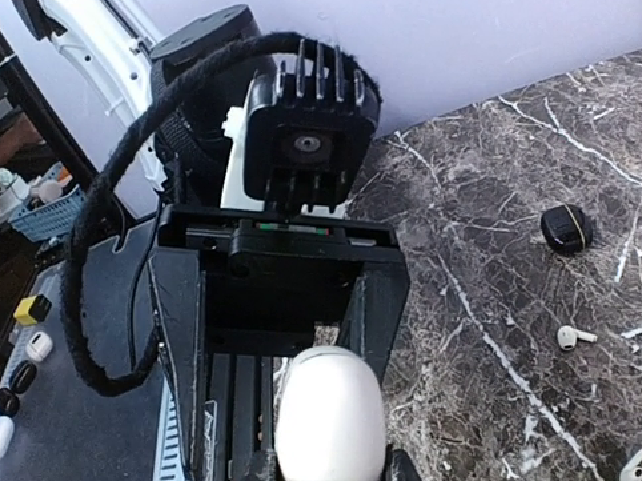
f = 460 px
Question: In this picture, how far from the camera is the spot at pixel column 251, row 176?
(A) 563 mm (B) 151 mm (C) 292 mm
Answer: B

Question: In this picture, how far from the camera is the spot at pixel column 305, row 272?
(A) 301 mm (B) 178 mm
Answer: B

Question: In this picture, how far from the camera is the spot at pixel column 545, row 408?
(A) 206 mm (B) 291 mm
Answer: B

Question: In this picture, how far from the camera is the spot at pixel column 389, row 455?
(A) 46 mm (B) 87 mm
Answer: B

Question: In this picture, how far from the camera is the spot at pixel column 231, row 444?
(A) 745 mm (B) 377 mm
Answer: B

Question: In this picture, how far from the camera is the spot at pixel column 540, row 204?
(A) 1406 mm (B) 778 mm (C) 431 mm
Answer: C

